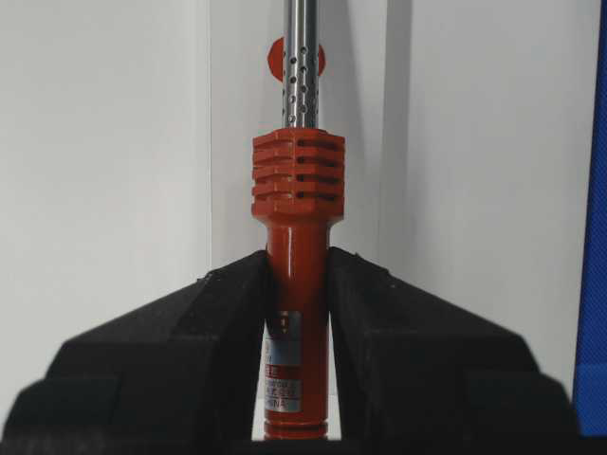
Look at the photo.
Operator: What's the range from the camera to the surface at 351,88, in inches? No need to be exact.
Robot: 8 in
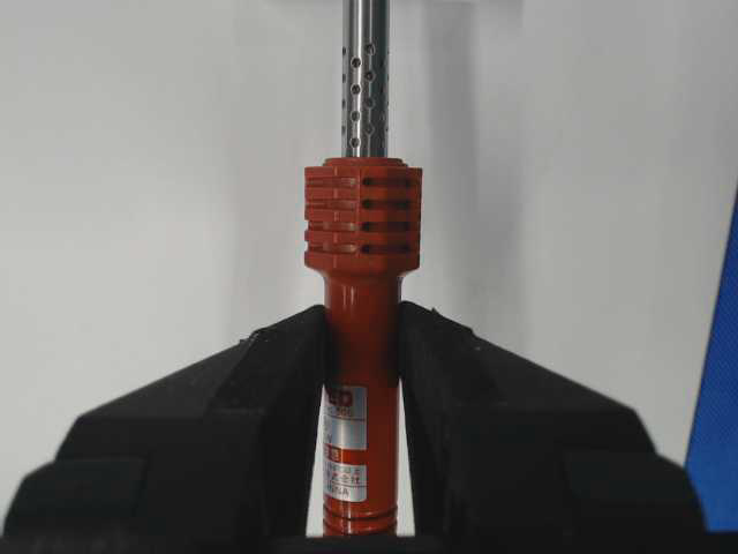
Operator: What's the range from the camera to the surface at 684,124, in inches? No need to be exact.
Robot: 9 in
